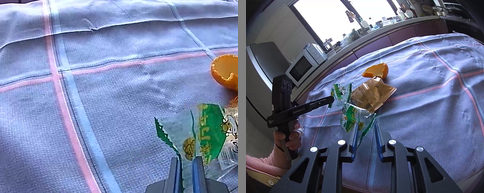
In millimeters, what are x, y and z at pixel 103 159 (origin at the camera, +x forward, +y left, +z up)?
(145, 12, -41)

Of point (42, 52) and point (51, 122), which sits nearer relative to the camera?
point (51, 122)

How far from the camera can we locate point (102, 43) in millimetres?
233

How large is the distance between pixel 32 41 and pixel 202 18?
0.23 metres

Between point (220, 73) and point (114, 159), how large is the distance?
119 millimetres

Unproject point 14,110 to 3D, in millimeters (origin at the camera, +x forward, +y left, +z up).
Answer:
(164, 84, -10)

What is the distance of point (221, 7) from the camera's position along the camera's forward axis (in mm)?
325

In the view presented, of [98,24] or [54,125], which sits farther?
[98,24]

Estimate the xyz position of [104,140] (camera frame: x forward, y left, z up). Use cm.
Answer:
(15.6, 1.1, -3.0)

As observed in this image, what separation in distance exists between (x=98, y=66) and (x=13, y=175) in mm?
121

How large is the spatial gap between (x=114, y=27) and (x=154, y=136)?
0.14 meters

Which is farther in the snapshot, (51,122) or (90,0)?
(90,0)

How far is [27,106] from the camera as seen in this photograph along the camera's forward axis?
16.9 cm

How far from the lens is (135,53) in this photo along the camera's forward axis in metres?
0.23

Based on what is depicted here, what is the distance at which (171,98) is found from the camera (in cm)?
18.8

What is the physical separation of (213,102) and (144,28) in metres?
0.12

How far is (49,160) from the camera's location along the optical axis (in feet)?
0.46

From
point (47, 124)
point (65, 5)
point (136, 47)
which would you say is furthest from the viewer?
point (65, 5)

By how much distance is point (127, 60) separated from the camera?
217 mm

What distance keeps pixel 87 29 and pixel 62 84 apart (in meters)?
0.08

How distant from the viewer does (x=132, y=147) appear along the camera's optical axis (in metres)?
0.15

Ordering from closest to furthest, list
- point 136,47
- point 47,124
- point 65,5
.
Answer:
point 47,124, point 136,47, point 65,5

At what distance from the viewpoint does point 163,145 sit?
6.10 inches
